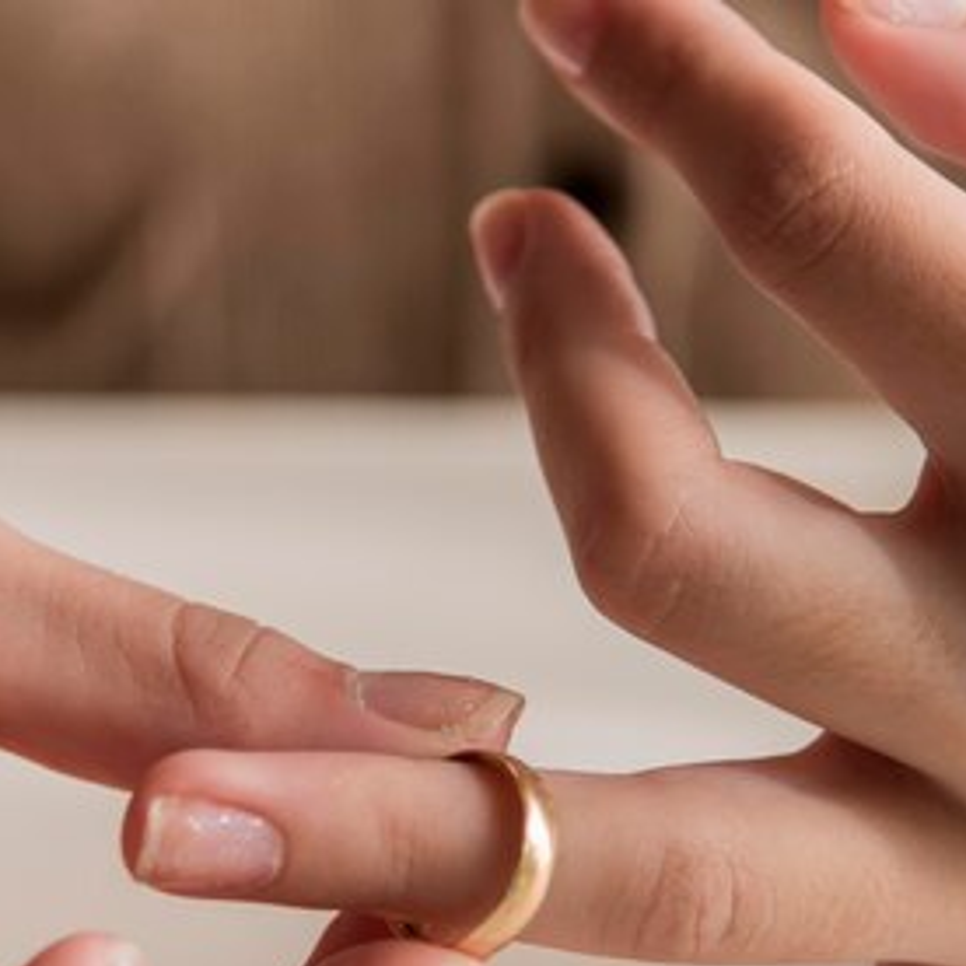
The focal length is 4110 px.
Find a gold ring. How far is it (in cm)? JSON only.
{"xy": [523, 866], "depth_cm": 42.2}
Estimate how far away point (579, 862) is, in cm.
43.5
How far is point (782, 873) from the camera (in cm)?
43.9
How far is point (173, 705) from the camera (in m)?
0.424
